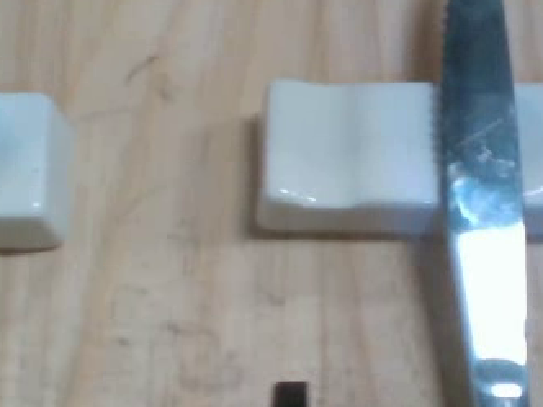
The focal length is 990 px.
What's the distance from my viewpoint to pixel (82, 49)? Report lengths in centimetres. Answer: 25.5 cm
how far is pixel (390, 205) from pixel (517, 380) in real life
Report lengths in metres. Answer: 0.047 m
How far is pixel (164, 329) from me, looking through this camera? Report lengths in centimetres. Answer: 22.5 cm
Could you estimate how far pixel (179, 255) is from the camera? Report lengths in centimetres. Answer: 23.2 cm
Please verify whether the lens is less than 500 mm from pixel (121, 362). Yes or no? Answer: Yes
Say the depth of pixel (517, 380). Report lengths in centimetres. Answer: 20.9 cm
